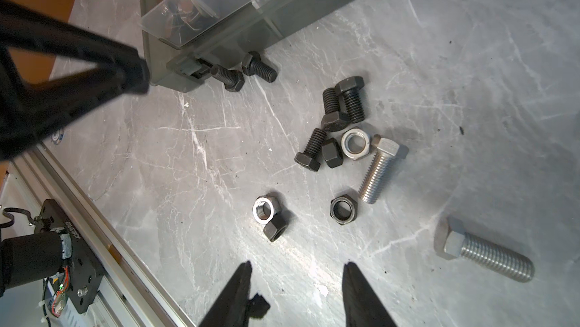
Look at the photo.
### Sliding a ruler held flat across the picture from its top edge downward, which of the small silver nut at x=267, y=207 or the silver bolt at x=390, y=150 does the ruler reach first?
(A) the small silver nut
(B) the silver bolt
(B) the silver bolt

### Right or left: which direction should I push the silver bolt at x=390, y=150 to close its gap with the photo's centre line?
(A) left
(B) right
(A) left

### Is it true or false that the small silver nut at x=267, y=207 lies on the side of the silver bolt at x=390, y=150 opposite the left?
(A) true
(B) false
(B) false

